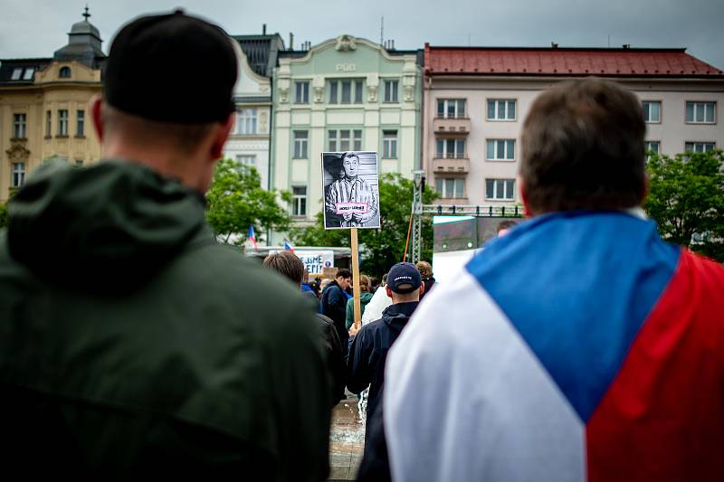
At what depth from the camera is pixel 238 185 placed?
121 feet

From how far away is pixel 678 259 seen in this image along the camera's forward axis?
67.7 inches

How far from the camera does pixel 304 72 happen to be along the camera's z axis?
135 feet

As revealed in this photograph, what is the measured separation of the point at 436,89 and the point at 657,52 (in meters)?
14.0

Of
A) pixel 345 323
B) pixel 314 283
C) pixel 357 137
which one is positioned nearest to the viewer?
pixel 345 323

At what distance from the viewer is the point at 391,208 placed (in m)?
36.3

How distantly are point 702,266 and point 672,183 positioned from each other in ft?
118

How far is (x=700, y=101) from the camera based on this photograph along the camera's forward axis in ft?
134

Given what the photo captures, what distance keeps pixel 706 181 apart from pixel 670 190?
1.74 meters

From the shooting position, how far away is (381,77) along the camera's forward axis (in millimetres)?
40719

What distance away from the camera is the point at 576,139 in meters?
1.75

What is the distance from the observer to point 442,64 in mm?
41469

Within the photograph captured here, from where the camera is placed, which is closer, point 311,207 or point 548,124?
point 548,124

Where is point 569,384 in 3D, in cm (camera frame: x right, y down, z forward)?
(47, 33, 162)

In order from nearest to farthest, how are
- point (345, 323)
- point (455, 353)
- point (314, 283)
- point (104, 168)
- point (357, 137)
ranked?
1. point (104, 168)
2. point (455, 353)
3. point (345, 323)
4. point (314, 283)
5. point (357, 137)

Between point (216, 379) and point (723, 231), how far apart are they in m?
37.4

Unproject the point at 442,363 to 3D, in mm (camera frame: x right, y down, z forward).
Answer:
(191, 288, 1674)

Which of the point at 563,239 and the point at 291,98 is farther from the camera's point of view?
the point at 291,98

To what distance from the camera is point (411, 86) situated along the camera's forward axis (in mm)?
40281

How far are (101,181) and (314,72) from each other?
134 ft

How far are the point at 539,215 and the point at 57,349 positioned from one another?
3.80 feet

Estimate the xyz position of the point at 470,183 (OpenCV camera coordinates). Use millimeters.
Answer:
(6228, -3336, 40875)

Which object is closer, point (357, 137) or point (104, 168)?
point (104, 168)
